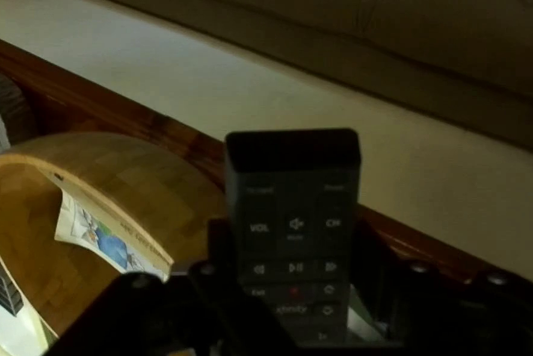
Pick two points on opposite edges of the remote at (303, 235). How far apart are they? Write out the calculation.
Actual size: about 4.1 cm
Endpoints: (234, 237), (352, 235)
Size in pixels = sqrt((352 - 234)^2 + (237 - 235)^2) = 118 px
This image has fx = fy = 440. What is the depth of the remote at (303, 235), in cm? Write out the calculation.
Depth = focal length * actual size / size in pixels = 440 * 4.1 / 118 = 15.3 cm
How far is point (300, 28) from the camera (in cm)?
70.2
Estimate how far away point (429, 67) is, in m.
0.636
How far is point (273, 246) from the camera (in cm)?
15.4
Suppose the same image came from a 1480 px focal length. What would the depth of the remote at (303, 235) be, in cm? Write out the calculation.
Depth = focal length * actual size / size in pixels = 1480 * 4.1 / 118 = 51.4 cm
